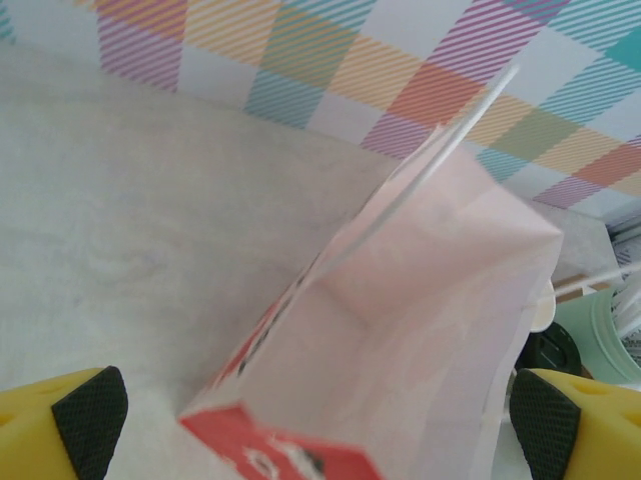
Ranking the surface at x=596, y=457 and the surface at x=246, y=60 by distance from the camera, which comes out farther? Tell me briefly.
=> The surface at x=246, y=60 is the farther one.
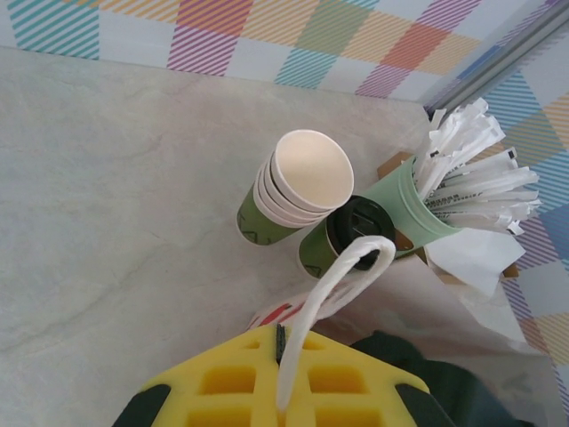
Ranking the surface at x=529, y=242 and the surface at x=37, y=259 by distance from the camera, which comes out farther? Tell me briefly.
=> The surface at x=529, y=242 is the farther one.
